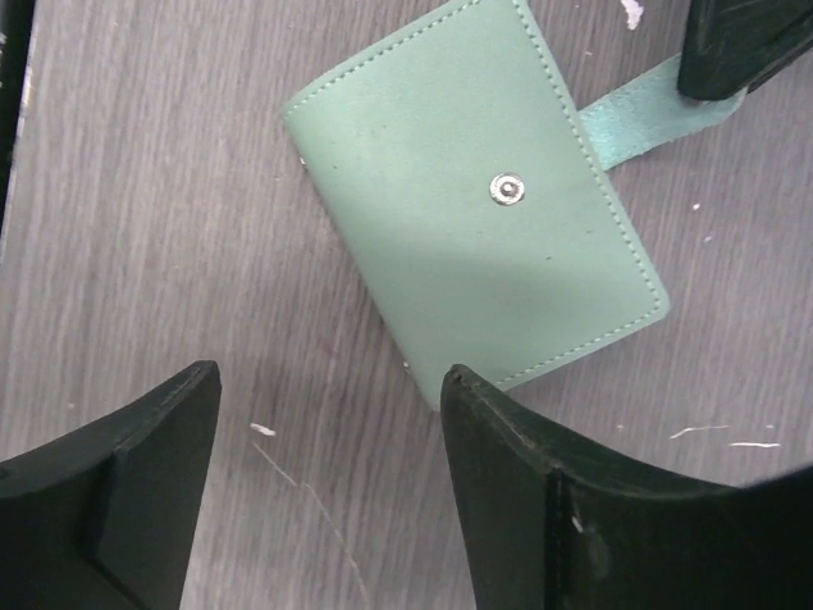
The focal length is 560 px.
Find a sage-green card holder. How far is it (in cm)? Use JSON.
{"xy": [453, 167], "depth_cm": 15.5}
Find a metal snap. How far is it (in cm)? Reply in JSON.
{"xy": [507, 186], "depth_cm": 15.5}
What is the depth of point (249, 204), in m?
0.182
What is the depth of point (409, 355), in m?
0.173
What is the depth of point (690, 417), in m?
0.190
